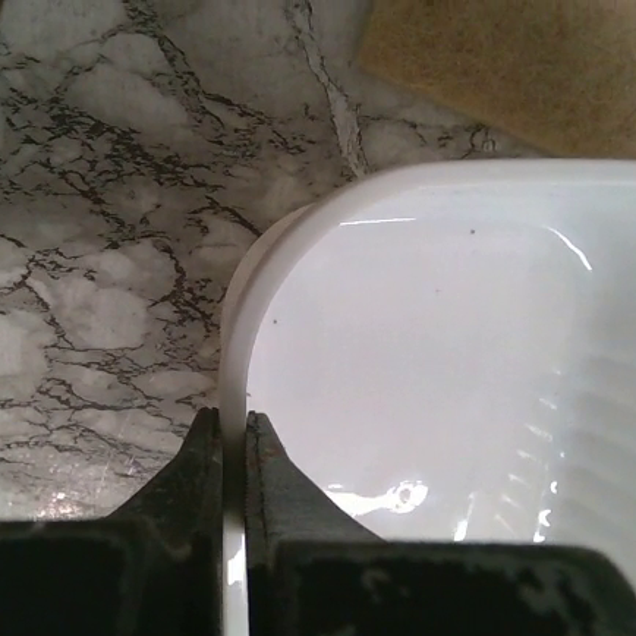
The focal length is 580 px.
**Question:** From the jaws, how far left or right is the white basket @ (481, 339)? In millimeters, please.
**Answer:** right 91mm

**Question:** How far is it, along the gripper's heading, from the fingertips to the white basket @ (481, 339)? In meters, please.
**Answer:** 0.05m

